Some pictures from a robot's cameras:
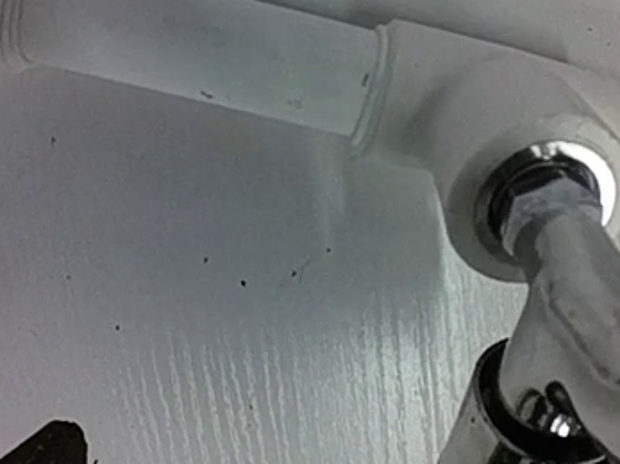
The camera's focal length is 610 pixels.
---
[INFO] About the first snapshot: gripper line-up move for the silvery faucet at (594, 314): 3 cm right / 3 cm up
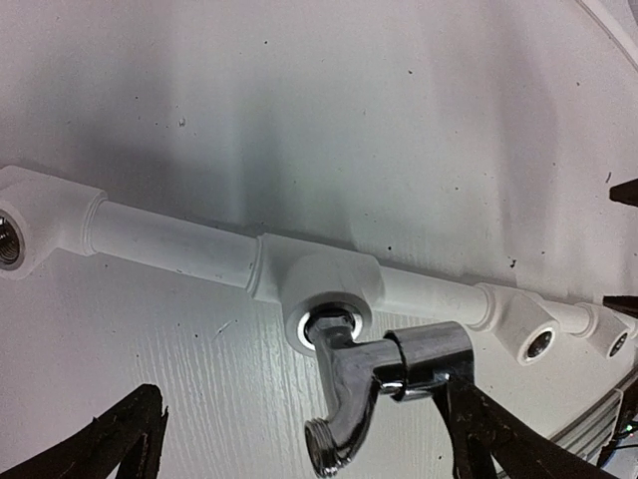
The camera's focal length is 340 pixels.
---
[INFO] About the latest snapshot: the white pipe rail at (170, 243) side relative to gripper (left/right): left
